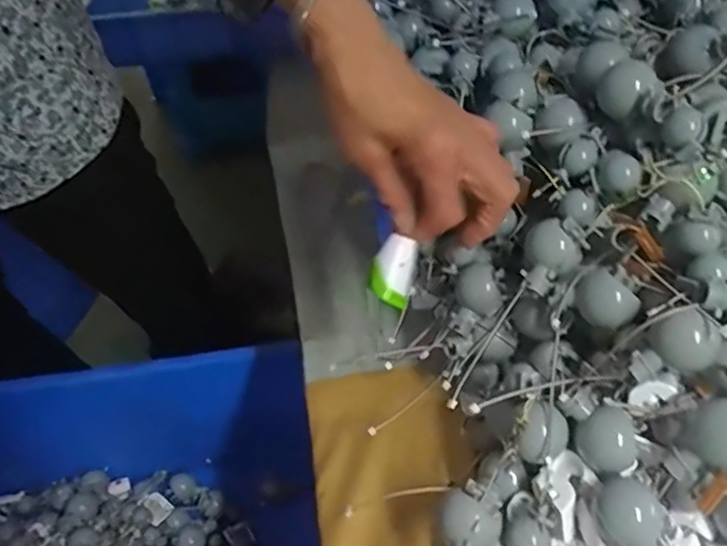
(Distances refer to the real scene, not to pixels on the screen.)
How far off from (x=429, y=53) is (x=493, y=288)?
21.7 centimetres

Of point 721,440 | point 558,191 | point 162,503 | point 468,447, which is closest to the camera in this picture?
point 721,440

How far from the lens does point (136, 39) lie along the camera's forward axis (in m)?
0.995

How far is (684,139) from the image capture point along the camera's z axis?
14.34 inches

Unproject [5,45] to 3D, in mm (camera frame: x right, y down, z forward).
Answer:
(-384, -245, 697)

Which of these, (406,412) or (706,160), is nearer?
(706,160)

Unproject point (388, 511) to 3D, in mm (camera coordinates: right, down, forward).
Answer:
(18, 164, 433)

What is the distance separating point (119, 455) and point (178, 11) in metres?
0.674

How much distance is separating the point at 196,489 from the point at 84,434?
16.6 cm

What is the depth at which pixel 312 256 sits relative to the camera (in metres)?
0.610

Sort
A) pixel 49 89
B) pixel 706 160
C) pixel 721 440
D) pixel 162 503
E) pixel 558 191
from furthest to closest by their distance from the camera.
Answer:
1. pixel 162 503
2. pixel 49 89
3. pixel 558 191
4. pixel 706 160
5. pixel 721 440

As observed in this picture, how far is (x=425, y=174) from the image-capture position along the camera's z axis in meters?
0.368

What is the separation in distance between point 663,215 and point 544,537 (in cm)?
20.3

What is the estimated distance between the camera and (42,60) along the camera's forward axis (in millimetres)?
708

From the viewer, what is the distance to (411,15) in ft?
1.829

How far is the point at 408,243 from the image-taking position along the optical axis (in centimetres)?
40.2

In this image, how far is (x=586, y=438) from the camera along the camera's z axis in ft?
1.173

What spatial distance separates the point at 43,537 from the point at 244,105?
1.192 m

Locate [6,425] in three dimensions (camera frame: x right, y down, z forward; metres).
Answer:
(-0.456, 0.195, 0.829)

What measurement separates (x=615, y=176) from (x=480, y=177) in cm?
8.6

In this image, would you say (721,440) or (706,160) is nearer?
(721,440)

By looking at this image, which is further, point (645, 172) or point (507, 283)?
point (507, 283)

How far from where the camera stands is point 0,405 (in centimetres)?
79.9
